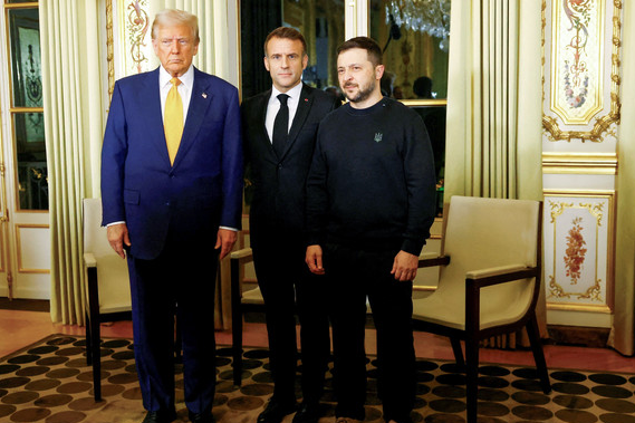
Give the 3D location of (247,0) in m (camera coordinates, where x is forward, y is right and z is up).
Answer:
(4.13, -0.43, 1.29)

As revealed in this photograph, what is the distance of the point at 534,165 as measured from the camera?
350 centimetres

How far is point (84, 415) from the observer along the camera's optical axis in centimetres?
274

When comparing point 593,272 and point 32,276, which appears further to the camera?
point 32,276

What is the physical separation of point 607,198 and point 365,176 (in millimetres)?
1843

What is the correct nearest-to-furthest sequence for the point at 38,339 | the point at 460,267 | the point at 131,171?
the point at 131,171, the point at 460,267, the point at 38,339

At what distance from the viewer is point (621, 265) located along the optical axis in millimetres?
3509

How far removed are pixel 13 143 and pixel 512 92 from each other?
10.7 feet

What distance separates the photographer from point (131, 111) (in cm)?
246

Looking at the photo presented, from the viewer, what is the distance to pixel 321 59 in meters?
4.13

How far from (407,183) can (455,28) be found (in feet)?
5.14

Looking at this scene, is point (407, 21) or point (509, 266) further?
point (407, 21)

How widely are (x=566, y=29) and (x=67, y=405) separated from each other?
302cm

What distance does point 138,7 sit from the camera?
161 inches

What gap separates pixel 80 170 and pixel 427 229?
254cm

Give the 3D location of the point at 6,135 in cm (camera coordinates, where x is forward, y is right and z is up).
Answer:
(458, -214, 52)

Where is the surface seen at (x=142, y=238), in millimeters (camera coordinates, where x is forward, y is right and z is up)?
(2463, -643, -98)

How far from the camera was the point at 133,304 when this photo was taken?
8.49 ft

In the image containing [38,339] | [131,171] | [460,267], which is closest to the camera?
[131,171]

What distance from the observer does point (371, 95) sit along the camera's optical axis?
2.35 m

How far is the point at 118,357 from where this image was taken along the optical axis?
3451 millimetres

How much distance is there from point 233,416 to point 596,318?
2.07 m

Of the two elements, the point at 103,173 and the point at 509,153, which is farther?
the point at 509,153
